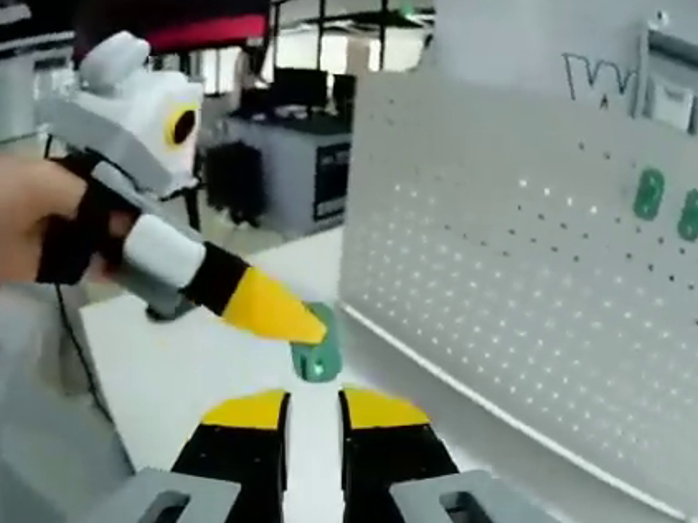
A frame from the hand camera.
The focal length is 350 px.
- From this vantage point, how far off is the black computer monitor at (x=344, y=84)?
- Estimated at 3785mm.
